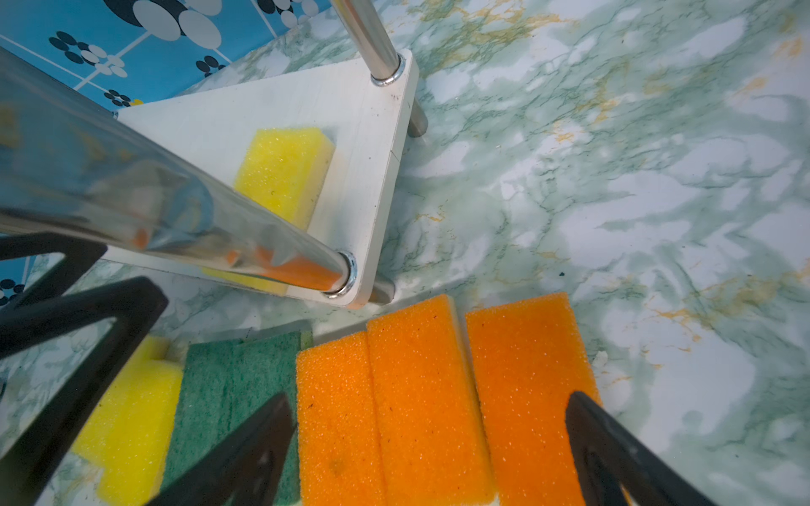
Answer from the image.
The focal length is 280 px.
### Lateral avoidance of the green sponge at (237, 371): which direction should the gripper move? Format: JSON
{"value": "right"}

### Which 3D move takes the green sponge at (237, 371) to the orange sponge at (530, 359), stated as camera left/right, up/down and forward/back distances? I need it in centimeters. Positive means left and down and forward. Format: JSON
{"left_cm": -23.2, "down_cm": -4.0, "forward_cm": -7.7}

